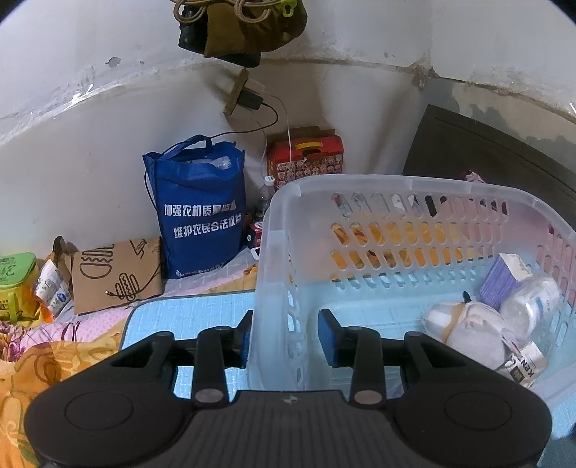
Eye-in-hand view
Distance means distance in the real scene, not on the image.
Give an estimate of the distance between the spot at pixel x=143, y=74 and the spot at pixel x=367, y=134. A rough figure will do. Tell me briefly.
Looks like 78 cm.

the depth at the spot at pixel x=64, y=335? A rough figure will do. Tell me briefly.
The camera is 46 cm from the spot at pixel x=64, y=335.

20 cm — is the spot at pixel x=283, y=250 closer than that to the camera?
Yes

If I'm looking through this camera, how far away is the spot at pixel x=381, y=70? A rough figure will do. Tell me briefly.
The spot at pixel x=381, y=70 sits about 76 cm away.

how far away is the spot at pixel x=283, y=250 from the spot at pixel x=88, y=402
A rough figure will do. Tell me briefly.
Around 11 cm, point to point.

